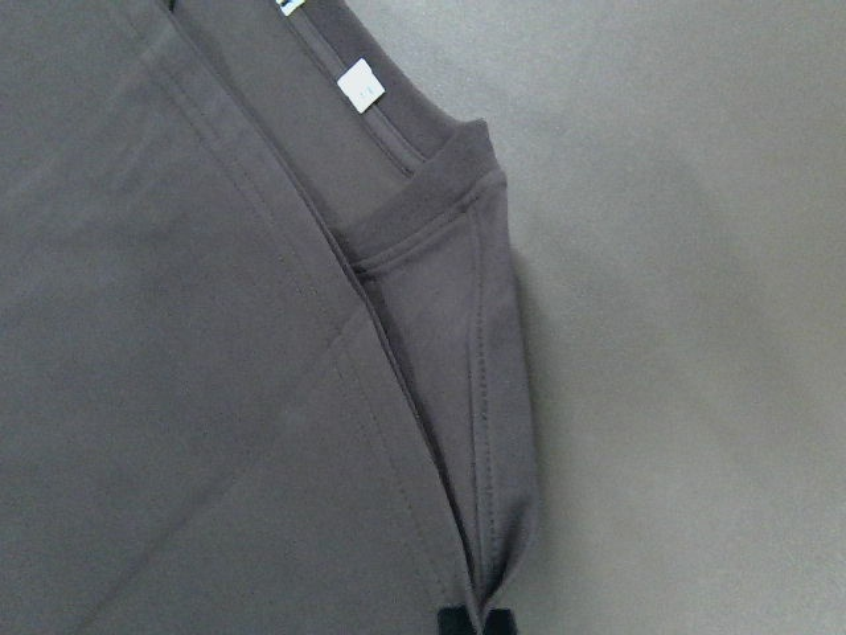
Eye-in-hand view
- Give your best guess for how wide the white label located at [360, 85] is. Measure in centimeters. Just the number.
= 1.3
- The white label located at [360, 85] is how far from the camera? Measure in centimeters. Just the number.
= 24.4
